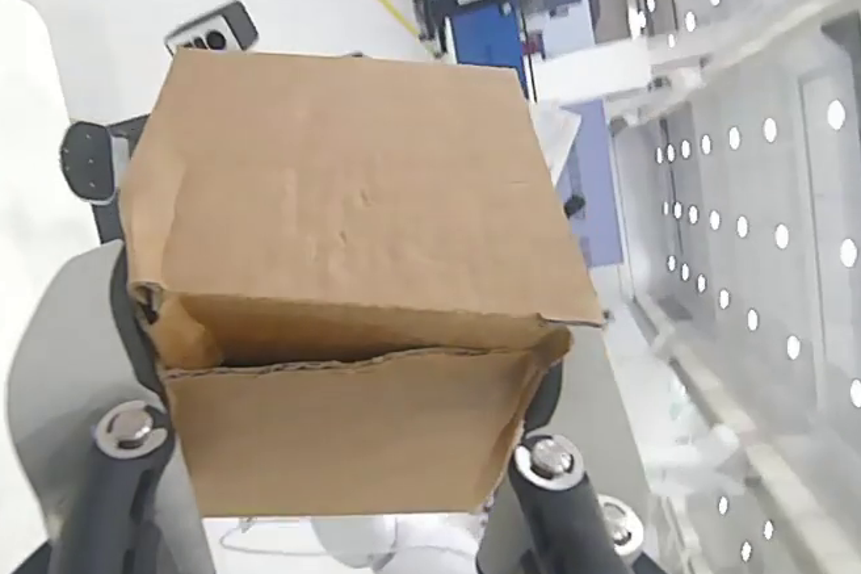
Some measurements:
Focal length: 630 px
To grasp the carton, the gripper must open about seven centimetres.
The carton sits ten centimetres from the camera.
